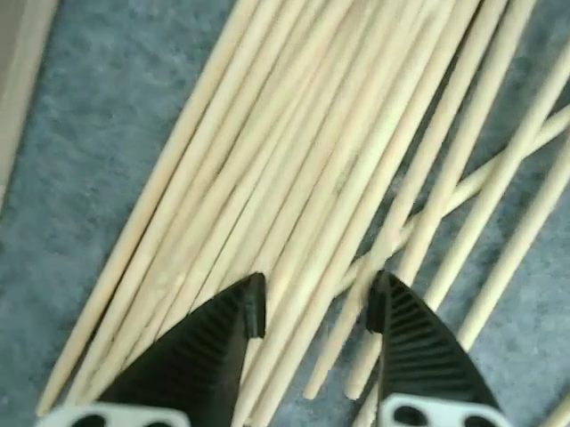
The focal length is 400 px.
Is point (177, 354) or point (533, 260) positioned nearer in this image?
point (177, 354)

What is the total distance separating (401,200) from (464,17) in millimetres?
59

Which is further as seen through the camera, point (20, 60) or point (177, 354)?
point (20, 60)

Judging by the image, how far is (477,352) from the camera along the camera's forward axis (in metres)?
0.141

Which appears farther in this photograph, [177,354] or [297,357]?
[297,357]

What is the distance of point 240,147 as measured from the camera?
129 mm

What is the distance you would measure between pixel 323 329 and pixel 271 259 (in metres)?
0.032

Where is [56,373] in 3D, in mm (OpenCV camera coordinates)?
(-85, 56, 142)

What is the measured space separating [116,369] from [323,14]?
0.443 ft

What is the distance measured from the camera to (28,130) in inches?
5.10

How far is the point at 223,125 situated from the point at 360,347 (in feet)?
0.292

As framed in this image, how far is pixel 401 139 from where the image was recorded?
0.420ft

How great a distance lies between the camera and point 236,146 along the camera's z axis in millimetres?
129

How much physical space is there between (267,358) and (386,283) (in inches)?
1.98

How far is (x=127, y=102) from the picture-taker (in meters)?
0.128

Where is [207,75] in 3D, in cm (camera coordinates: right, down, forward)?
(-2.8, -4.3, 12.5)

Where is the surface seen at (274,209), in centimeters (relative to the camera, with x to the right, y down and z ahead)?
(-0.7, -0.1, 13.1)

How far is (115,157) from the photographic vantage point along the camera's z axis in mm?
130

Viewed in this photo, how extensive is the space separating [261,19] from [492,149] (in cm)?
8.4

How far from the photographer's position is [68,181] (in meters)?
0.131

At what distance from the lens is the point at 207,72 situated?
0.125 m
